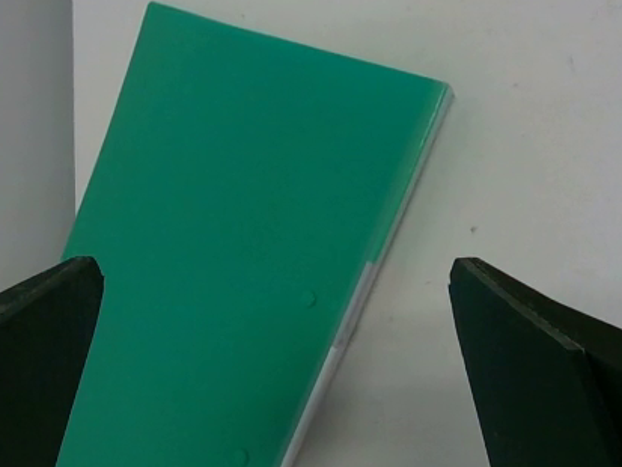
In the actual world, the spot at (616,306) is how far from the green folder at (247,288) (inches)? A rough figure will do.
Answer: roughly 6in
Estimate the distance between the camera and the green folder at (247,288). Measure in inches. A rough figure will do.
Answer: Around 12in.
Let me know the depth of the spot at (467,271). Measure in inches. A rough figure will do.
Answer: It's roughly 5in from the lens.
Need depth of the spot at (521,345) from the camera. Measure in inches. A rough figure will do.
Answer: Roughly 4in.
